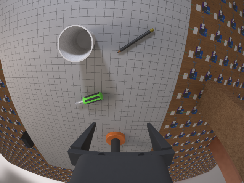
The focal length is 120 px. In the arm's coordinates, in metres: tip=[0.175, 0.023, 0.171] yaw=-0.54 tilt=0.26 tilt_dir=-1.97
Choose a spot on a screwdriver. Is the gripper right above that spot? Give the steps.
Screwdriver: at (91, 99)
Going straight down, the gripper lands at: (119, 70)
Offset right in the image ≈ -0.092 m
Offset up in the image ≈ -0.088 m
Image right, in the arm's axes = (cos(yaw), sin(yaw)) = (cos(-0.54), sin(-0.54)) = (0.858, -0.514)
Image up, in the arm's axes = (-sin(yaw), cos(yaw)) = (0.514, 0.858)
Move = offset right * image right + offset up * image up = -0.092 * (0.858, -0.514) + (-0.088) * (0.514, 0.858) = (-0.124, -0.028) m
New position = tip + move = (0.175, 0.023) + (-0.124, -0.028) = (0.051, -0.005) m
Length of the move = sqrt((-0.124)^2 + (-0.028)^2) = 0.127 m
Lined up (within 0.02 m)? 0.127 >= 0.02, so no
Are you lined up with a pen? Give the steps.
Pen: at (136, 40)
Going straight down, the gripper lands at: (119, 70)
Offset right in the image ≈ 0.048 m
Offset up in the image ≈ 0.094 m
Image right, in the arm's axes = (cos(yaw), sin(yaw)) = (cos(-0.54), sin(-0.54)) = (0.858, -0.514)
Image up, in the arm's axes = (-sin(yaw), cos(yaw)) = (0.514, 0.858)
Move = offset right * image right + offset up * image up = 0.048 * (0.858, -0.514) + 0.094 * (0.514, 0.858) = (0.089, 0.056) m
New position = tip + move = (0.175, 0.023) + (0.089, 0.056) = (0.264, 0.079) m
Length of the move = sqrt(0.089^2 + 0.056^2) = 0.105 m
Lined up (within 0.02 m)? 0.105 >= 0.02, so no
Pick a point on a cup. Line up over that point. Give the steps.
Cup: at (76, 43)
Going straight down, the gripper lands at: (119, 70)
Offset right in the image ≈ -0.124 m
Offset up in the image ≈ 0.090 m
Image right, in the arm's axes = (cos(yaw), sin(yaw)) = (cos(-0.54), sin(-0.54)) = (0.858, -0.514)
Image up, in the arm's axes = (-sin(yaw), cos(yaw)) = (0.514, 0.858)
Move = offset right * image right + offset up * image up = -0.124 * (0.858, -0.514) + 0.090 * (0.514, 0.858) = (-0.060, 0.141) m
New position = tip + move = (0.175, 0.023) + (-0.060, 0.141) = (0.115, 0.164) m
Length of the move = sqrt((-0.060)^2 + 0.141^2) = 0.153 m
Lined up before moving (within 0.02 m)? 0.153 >= 0.02, so no
